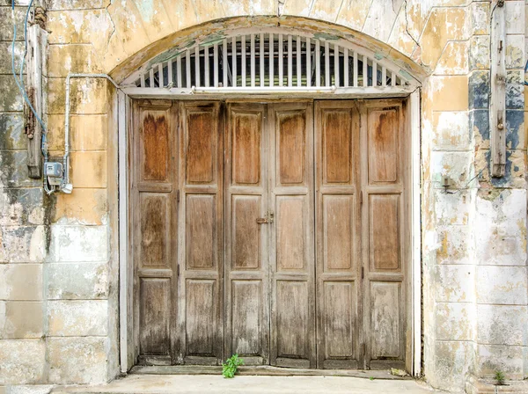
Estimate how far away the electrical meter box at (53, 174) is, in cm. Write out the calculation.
Endpoints: (53, 161), (53, 186)
Actual span ≈ 20.3 cm
Span in the image = 186 − 161 = 25 px
Focal length ≈ 470 px
Distance from the camera = focal length × actual span ÷ span in the image = 470 × 20.3 ÷ 25 = 381.6 cm
